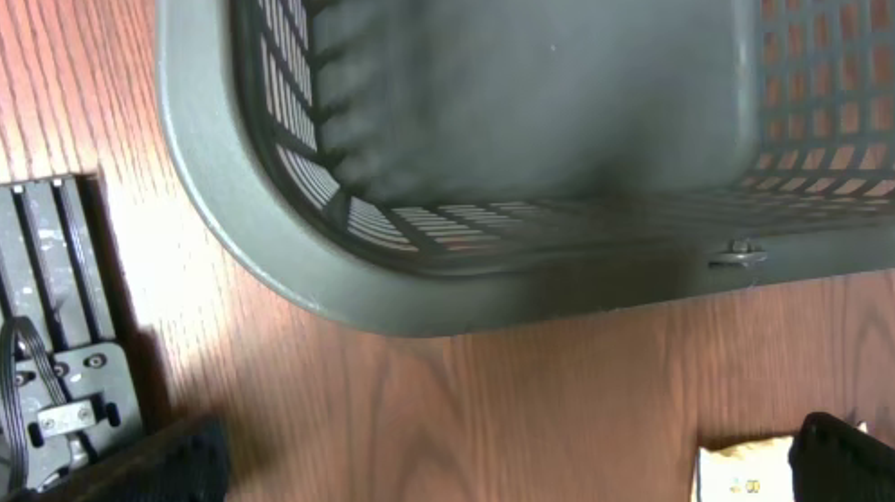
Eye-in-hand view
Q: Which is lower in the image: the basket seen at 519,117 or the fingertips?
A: The fingertips.
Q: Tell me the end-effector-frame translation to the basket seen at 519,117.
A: Right 1.1 centimetres / down 3.5 centimetres / forward 35.7 centimetres.
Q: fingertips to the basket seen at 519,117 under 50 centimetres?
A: Yes.
